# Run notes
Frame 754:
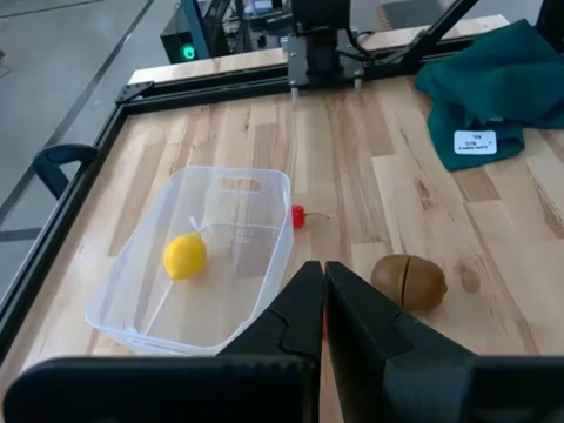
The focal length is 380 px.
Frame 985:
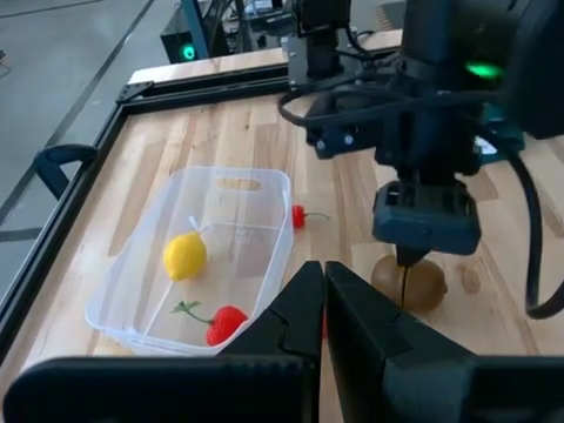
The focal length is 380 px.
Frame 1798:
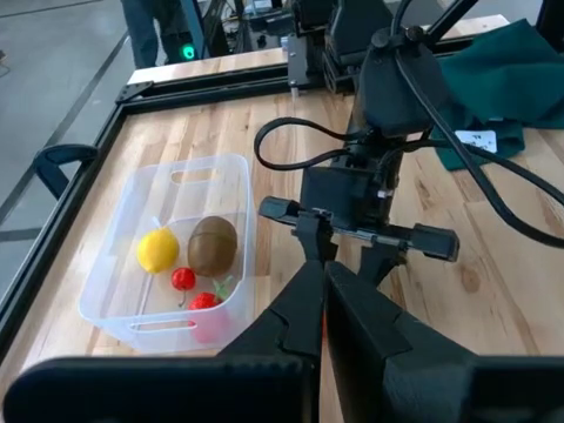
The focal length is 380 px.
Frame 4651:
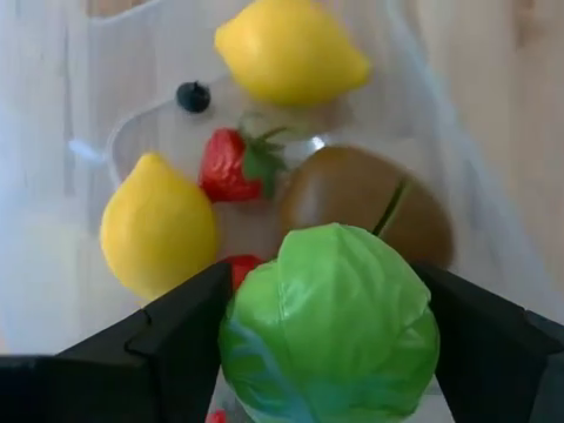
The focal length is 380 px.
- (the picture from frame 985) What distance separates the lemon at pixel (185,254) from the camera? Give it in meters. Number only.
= 0.42
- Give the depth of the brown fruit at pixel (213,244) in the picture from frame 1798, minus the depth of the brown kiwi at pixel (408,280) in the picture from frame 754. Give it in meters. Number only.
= 0.06
